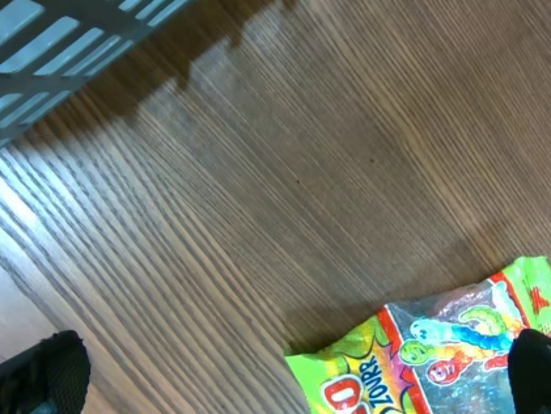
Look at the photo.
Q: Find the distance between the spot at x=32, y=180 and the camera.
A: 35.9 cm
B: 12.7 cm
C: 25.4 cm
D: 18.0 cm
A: C
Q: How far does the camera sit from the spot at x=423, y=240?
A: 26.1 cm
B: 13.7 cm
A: A
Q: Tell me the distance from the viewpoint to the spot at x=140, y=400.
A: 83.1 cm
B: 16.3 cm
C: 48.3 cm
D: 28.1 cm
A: D
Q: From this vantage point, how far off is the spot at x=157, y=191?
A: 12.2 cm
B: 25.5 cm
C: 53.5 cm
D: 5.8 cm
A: B
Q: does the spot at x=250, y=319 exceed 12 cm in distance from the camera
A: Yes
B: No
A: A
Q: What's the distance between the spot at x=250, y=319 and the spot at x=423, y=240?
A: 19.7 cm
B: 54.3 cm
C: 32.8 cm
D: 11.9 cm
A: D
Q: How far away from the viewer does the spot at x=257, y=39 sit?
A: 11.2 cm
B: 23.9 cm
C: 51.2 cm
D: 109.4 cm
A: B
